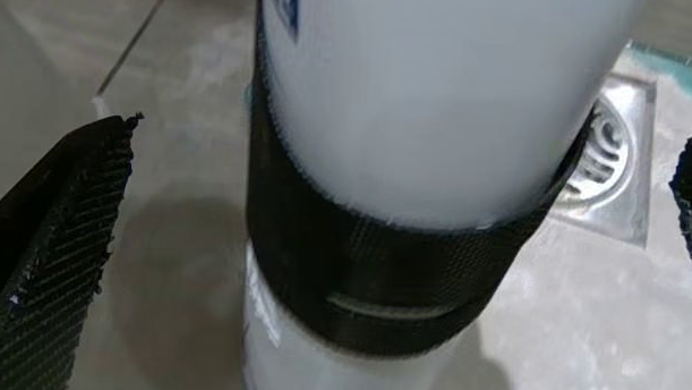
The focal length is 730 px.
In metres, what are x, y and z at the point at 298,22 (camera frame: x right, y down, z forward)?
(-0.006, -0.021, 0.088)

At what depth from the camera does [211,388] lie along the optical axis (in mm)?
269

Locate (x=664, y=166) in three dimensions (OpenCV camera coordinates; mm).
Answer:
(157, -14, 362)

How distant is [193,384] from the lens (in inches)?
10.56

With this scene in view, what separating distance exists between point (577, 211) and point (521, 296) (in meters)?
0.056

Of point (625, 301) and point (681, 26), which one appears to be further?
point (681, 26)

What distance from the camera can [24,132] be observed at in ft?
0.816

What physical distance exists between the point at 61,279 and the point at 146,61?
26.9cm

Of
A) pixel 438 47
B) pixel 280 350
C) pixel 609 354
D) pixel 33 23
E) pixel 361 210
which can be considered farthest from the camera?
pixel 33 23

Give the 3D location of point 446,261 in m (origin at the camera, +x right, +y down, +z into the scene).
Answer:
(0.015, 0.010, 0.113)

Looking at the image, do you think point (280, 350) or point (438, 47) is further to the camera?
point (280, 350)

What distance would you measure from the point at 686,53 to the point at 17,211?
1.277ft

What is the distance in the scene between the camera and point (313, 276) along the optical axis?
0.125 meters

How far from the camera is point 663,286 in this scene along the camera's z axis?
32.3 cm

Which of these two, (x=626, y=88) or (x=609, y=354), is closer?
(x=609, y=354)

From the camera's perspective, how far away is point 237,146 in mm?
329

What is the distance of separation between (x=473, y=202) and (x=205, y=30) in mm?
291

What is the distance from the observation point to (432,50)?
3.17 inches

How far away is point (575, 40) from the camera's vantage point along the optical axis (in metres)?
0.081

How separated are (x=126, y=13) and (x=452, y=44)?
0.318 m

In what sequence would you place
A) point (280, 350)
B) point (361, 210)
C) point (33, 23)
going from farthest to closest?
point (33, 23)
point (280, 350)
point (361, 210)

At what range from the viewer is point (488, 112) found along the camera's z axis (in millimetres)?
87

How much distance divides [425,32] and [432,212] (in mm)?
31
